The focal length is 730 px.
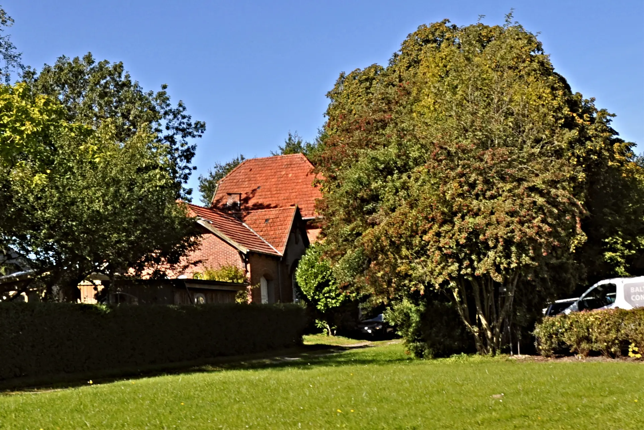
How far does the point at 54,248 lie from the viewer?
780 inches

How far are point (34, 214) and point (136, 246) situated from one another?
126 inches

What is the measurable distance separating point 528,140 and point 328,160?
25.6 feet

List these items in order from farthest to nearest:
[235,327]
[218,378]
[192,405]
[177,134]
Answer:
[177,134] > [235,327] > [218,378] > [192,405]

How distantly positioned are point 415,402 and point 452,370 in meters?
5.62

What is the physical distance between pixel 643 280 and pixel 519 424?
53.6 feet

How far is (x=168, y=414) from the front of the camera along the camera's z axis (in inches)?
437

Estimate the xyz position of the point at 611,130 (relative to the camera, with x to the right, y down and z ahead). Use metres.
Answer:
(12.06, -3.51, 30.47)

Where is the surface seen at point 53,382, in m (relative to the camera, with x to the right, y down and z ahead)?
(-6.80, 4.24, 18.47)

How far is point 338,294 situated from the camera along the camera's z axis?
34.8 metres

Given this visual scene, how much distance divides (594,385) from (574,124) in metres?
15.1

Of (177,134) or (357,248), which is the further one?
(177,134)

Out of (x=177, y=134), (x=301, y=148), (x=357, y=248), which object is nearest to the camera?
(x=357, y=248)

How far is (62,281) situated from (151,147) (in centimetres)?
578

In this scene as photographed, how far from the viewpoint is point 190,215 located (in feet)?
93.1

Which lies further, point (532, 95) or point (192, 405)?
point (532, 95)

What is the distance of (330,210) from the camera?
76.4ft

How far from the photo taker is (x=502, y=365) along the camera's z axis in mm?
18000

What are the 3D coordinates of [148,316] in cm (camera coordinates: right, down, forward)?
(-541, 316, 2280)

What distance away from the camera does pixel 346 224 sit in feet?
73.5

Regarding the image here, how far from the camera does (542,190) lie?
62.2 feet

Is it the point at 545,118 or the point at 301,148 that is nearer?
the point at 545,118

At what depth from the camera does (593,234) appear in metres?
29.6
